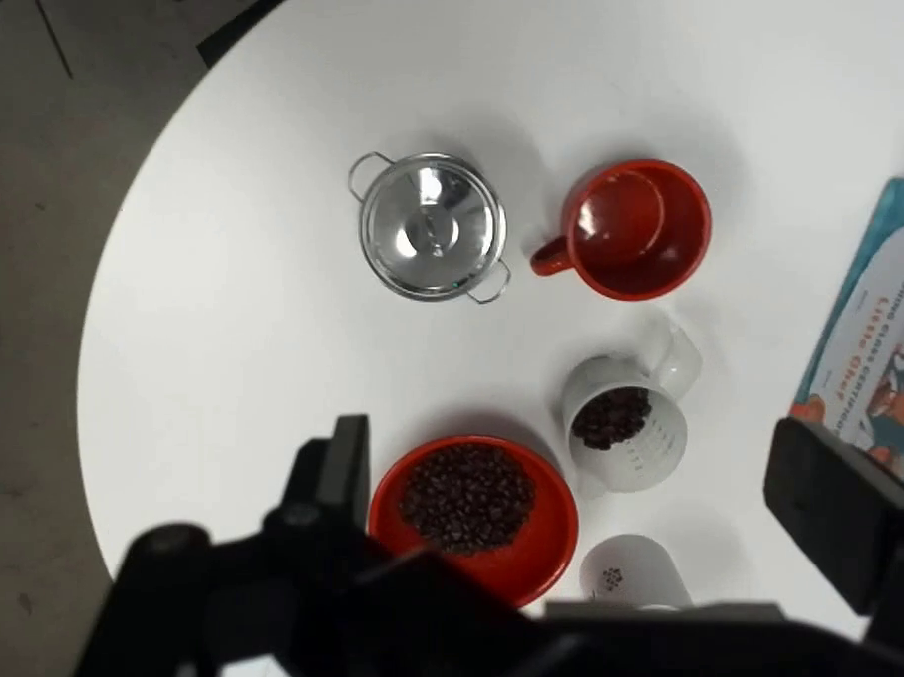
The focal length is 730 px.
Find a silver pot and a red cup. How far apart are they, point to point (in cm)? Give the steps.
Silver pot: pixel (434, 222), depth ~ 49.6 cm
Red cup: pixel (633, 240), depth ~ 55.7 cm
Gap in the image plane ~ 15.2 cm
Depth gap = 55.7 - 49.6 = 6.1 cm
Total distance = sqrt(gap in the image plane**2 + depth gap**2) = sqrt(15.2**2 + 6.1**2) = 16.4 cm
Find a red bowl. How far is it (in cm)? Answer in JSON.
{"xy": [518, 570], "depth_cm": 61.8}
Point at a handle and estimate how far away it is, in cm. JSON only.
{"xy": [368, 155], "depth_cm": 54.8}
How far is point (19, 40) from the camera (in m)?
1.31
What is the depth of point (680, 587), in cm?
58.7
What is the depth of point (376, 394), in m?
0.61
